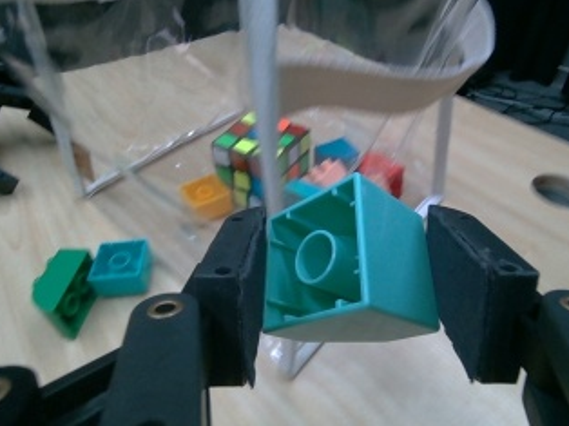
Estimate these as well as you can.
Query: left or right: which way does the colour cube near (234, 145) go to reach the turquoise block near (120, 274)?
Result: left
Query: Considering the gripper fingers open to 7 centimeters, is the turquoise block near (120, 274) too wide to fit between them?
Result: nope
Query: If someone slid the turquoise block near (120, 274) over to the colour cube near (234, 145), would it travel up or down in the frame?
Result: up
